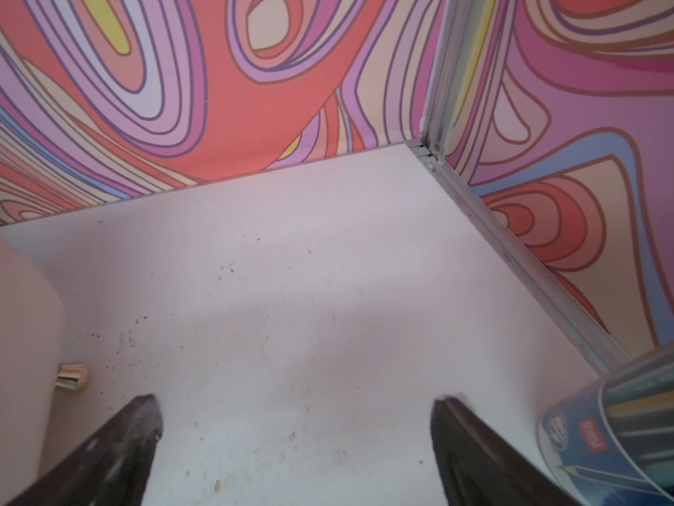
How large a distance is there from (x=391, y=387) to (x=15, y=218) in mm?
650

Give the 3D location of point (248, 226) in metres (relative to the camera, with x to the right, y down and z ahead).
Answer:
(-0.125, -0.035, 0.381)

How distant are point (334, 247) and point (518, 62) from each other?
28.6 centimetres

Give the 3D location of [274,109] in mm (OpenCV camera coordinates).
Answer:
(-102, -214, 443)

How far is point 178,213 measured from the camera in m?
0.399

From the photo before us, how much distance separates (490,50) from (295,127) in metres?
0.280

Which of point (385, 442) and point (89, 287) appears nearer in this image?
point (385, 442)

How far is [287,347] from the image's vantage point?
27.2cm

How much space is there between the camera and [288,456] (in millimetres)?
217

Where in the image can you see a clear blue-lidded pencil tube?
[631,429]

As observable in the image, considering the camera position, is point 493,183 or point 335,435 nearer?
point 335,435

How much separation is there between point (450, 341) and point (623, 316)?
160 millimetres

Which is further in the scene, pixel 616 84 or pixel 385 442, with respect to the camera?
pixel 616 84

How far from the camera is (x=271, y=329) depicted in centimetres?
28.4

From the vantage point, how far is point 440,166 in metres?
0.503

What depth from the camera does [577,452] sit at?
18.2 cm

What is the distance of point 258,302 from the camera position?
0.997ft

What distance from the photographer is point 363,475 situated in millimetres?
213
